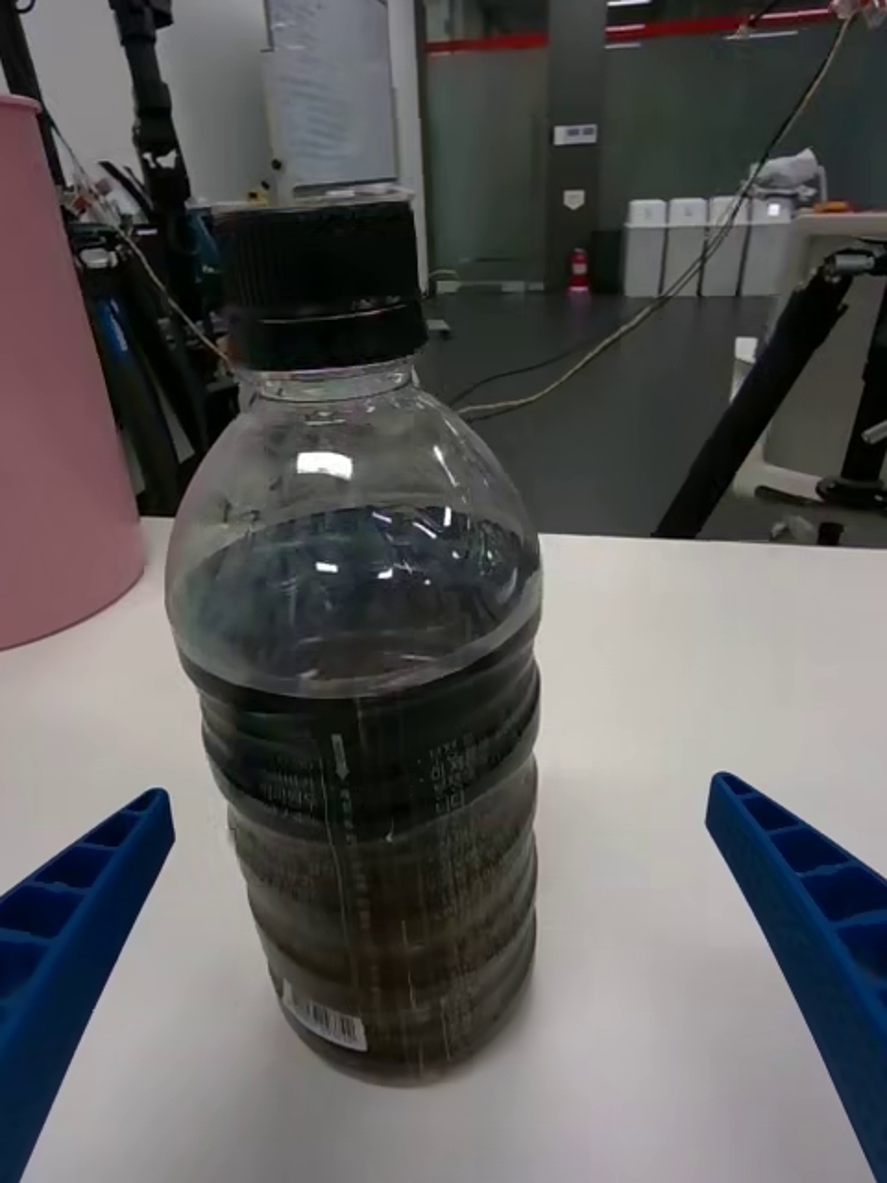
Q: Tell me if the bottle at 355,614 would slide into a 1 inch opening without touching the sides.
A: no
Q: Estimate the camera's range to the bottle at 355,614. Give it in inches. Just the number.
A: 4.3
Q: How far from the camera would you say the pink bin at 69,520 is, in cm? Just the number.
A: 34.2
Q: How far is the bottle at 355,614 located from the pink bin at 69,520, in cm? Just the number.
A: 28.8
